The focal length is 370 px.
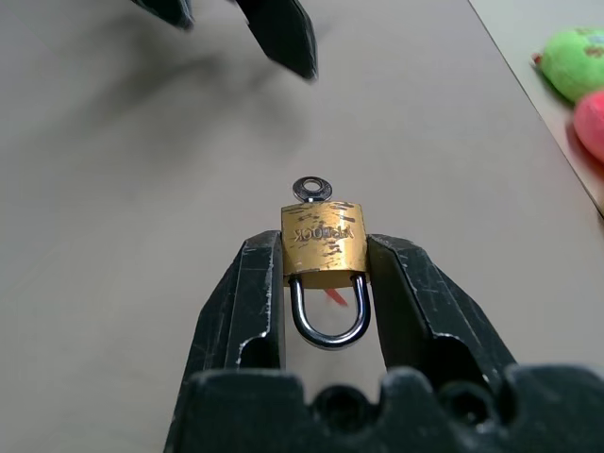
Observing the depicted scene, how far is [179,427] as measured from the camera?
0.052 metres

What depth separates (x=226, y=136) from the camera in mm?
196

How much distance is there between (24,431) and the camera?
0.111m

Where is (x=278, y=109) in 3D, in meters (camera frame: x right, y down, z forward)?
(-0.010, -0.066, 0.210)

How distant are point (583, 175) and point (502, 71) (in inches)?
3.95

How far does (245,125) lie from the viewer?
0.201 metres

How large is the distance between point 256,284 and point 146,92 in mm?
162

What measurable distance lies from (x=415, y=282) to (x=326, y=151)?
0.467 ft

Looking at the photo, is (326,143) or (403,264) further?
(326,143)

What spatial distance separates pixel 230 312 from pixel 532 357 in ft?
0.552

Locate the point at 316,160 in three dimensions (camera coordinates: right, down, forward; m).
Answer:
(0.010, -0.035, 0.200)

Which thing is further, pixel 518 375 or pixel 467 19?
pixel 467 19

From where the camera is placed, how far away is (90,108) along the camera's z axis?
179mm

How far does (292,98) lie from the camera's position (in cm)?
21.5

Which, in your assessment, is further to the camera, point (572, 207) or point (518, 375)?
point (572, 207)

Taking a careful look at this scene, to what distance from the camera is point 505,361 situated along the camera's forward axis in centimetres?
6.0

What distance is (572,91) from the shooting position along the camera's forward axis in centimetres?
29.2

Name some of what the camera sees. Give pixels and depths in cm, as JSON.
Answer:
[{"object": "key", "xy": [311, 189], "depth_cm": 12.6}, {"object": "brass padlock", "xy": [323, 248], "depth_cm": 9.7}]
